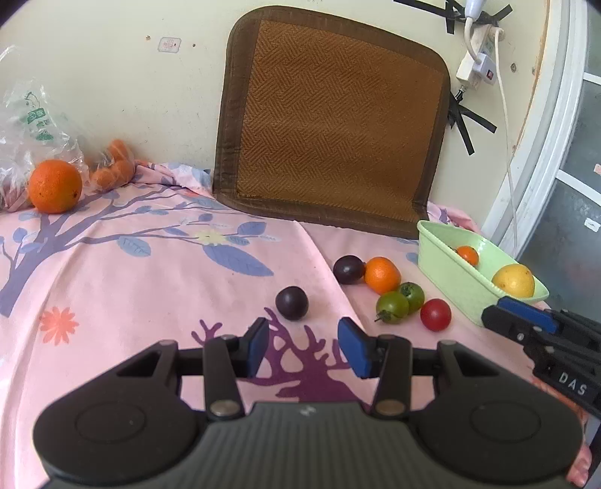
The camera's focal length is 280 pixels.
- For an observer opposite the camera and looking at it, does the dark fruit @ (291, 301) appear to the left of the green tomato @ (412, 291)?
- No.
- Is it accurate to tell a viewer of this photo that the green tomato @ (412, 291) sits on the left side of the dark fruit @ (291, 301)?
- No.
